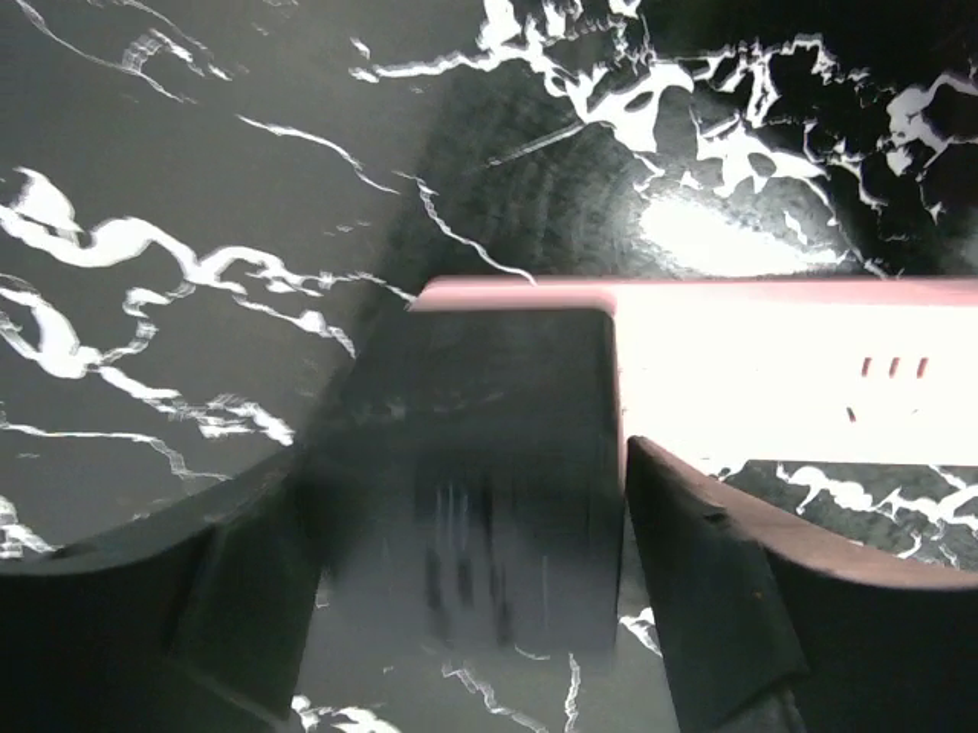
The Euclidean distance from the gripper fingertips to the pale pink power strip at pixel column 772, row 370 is 0.083 m.
